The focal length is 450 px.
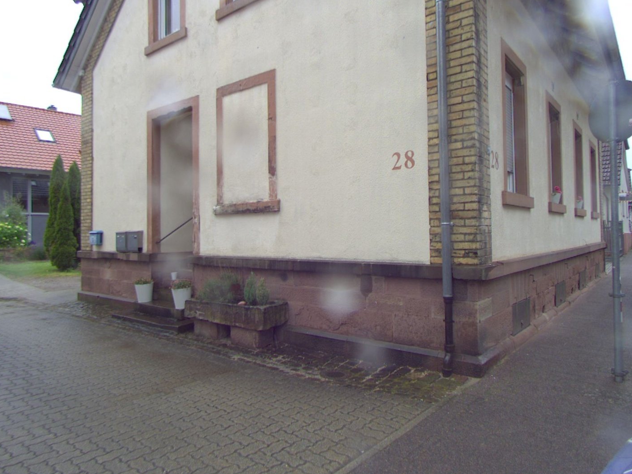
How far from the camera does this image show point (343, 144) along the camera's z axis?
5.85 m

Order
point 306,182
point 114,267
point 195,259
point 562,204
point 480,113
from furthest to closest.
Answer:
1. point 114,267
2. point 562,204
3. point 195,259
4. point 306,182
5. point 480,113

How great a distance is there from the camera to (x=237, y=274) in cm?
681

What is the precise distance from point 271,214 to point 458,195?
2803 millimetres

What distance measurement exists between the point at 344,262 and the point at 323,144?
1.58 m

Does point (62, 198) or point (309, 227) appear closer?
point (309, 227)

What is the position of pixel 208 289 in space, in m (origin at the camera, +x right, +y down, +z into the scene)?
(-1.60, 0.76, 6.58)

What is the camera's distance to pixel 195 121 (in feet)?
25.2

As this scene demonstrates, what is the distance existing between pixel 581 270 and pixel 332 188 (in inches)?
275

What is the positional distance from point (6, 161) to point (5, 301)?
1724 centimetres

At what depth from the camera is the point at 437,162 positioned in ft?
16.6

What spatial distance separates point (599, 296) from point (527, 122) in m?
4.87

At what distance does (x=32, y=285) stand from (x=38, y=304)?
12.5ft

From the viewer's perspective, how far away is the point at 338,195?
5.90 m

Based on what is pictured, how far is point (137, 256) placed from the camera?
873cm

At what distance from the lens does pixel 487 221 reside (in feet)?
16.4

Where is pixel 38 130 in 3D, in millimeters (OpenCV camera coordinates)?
(-18273, -6759, 27934)

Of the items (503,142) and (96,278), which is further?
(96,278)

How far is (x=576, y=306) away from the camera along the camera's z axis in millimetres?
8589

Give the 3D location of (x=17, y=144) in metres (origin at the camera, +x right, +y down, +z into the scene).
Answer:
(-18.04, -5.38, 25.52)

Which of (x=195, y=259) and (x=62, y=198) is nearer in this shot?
(x=195, y=259)

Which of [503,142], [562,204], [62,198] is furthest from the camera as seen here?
[62,198]

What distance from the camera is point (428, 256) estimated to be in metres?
5.18
